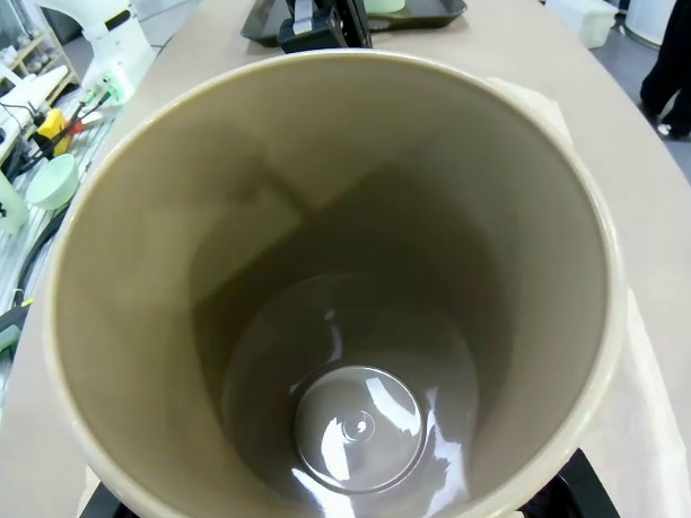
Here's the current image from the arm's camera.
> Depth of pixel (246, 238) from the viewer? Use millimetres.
137 millimeters or so.
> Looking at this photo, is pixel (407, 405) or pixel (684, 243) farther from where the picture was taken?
Pixel (684, 243) is deeper.
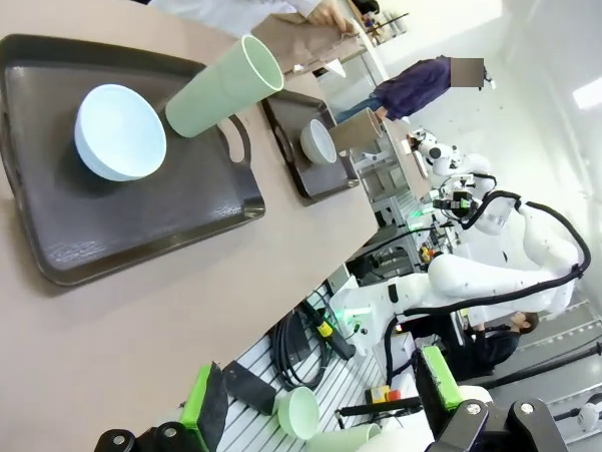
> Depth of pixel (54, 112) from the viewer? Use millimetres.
330 millimeters or so.
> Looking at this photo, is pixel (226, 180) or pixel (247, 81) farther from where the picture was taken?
Pixel (226, 180) is deeper.
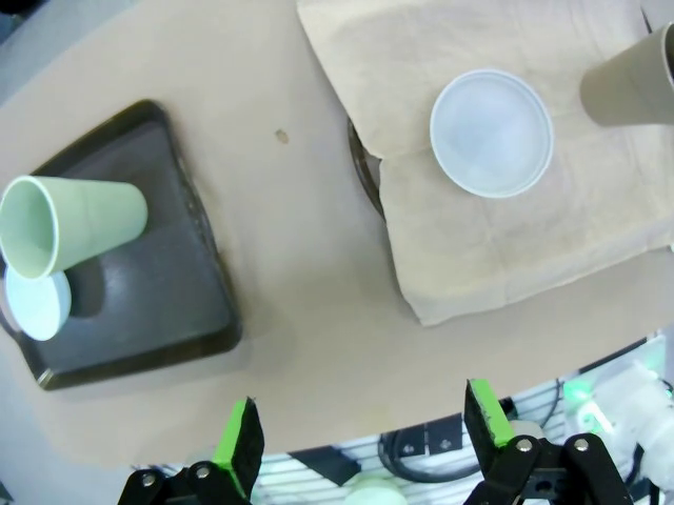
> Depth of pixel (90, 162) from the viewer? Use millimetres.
352 millimeters or so.
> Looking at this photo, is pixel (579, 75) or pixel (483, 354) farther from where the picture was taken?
Pixel (483, 354) is deeper.
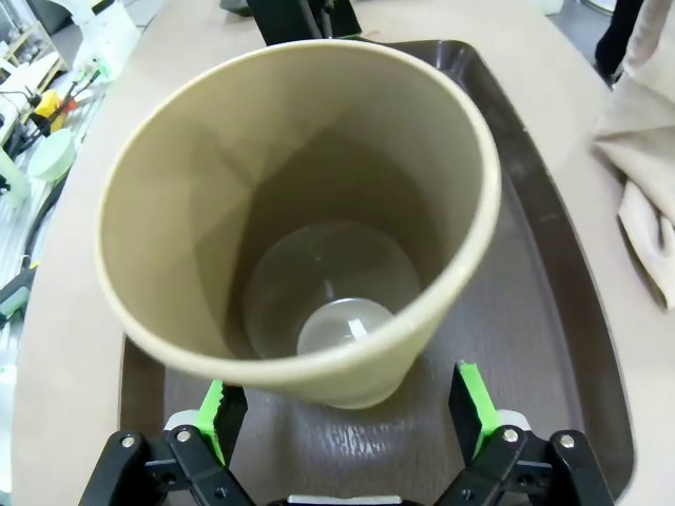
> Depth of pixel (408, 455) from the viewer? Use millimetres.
183 millimeters or so.
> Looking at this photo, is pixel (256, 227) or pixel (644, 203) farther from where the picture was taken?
Pixel (644, 203) is deeper.
